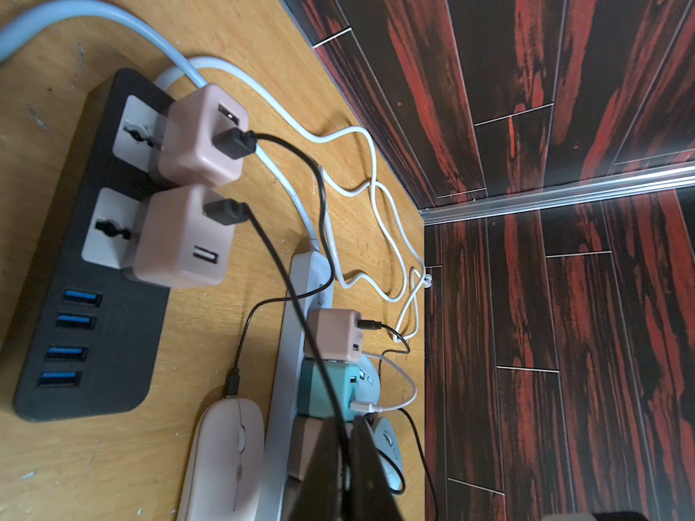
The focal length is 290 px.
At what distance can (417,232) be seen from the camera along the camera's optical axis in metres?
0.717

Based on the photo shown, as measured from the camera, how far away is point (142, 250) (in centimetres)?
13.1

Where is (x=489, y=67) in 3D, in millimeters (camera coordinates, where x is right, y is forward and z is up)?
(182, 385, 233)

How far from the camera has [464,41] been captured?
354mm

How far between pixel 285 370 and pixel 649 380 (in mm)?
657

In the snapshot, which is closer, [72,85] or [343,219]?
[72,85]

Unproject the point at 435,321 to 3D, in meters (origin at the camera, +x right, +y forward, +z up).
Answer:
(0.216, 0.725, -0.140)

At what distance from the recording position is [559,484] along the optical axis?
1.793 ft

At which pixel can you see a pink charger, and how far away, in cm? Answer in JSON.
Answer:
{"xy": [182, 239], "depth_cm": 12.2}

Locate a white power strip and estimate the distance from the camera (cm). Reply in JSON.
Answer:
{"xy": [294, 339], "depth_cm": 26.0}

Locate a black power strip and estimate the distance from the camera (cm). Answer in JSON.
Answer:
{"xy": [93, 270], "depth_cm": 12.6}

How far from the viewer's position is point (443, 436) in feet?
2.139

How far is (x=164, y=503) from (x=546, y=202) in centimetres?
78.5

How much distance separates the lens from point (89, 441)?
145 millimetres

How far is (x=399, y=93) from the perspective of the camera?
1.411 feet

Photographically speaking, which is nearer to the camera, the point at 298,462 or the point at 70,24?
the point at 70,24

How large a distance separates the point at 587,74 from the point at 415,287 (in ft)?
1.321

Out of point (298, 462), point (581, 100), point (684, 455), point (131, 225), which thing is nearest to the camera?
point (131, 225)

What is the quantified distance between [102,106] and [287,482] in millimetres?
258

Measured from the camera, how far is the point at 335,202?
38.2cm
